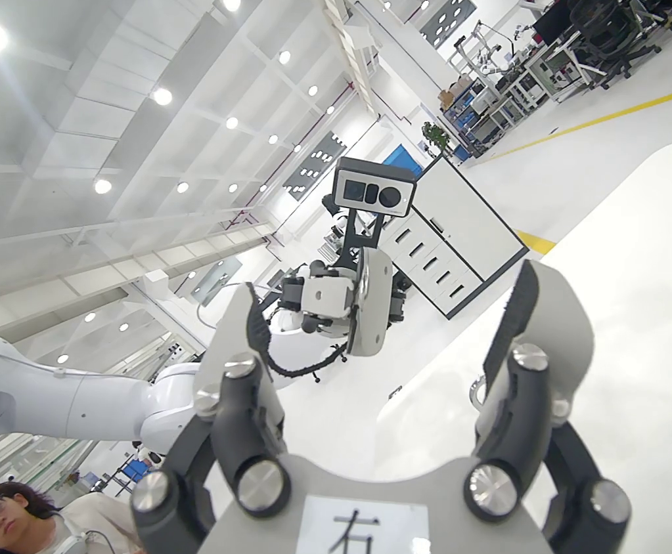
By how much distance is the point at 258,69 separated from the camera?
4192mm

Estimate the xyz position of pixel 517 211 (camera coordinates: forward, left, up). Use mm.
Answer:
(2705, -1665, 603)

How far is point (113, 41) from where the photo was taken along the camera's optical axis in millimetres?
2585

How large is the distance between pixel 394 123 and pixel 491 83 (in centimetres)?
174.9

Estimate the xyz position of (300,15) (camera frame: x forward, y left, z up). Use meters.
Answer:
(3.961, 0.468, 3.425)

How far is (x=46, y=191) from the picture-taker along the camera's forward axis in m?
3.262

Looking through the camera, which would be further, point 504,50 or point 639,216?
point 504,50

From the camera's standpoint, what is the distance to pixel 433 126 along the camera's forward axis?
5.458 meters

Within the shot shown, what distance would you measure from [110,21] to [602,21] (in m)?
4.641

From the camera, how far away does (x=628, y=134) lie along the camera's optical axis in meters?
1.939

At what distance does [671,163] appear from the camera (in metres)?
0.329

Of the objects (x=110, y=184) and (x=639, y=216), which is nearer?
(x=639, y=216)

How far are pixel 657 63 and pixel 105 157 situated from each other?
18.220ft

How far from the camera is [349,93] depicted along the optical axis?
221.79 inches

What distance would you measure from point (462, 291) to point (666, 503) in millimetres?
2180

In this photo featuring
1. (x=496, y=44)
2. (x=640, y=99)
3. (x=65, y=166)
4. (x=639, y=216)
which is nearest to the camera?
(x=639, y=216)

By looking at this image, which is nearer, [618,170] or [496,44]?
[618,170]

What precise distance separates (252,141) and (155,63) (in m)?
2.251

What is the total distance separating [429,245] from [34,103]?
341.0 cm

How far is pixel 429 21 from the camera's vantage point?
213.14 inches

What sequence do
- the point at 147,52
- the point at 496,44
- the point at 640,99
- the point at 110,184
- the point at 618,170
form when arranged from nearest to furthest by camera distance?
the point at 618,170 < the point at 640,99 < the point at 147,52 < the point at 110,184 < the point at 496,44

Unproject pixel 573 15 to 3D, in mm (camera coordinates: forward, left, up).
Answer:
(2937, -2563, 2860)

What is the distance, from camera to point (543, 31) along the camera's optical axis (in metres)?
3.384
